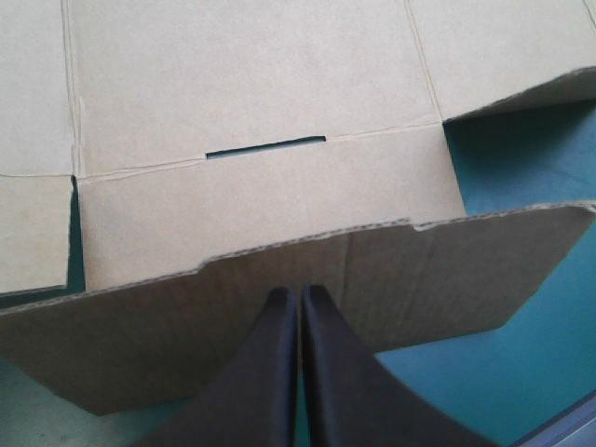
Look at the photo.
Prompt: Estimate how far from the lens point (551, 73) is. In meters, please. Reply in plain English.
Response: 0.242 m from the camera.

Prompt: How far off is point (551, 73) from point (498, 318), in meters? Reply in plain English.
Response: Estimated: 0.134 m.

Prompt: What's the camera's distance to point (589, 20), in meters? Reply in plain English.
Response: It's 0.251 m away.

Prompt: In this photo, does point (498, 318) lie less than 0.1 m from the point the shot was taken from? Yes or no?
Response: no

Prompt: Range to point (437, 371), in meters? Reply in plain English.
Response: Estimated at 0.201 m.

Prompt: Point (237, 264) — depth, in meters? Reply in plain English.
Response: I'd say 0.120 m.

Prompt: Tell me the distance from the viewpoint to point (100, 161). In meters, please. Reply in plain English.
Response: Roughly 0.213 m.

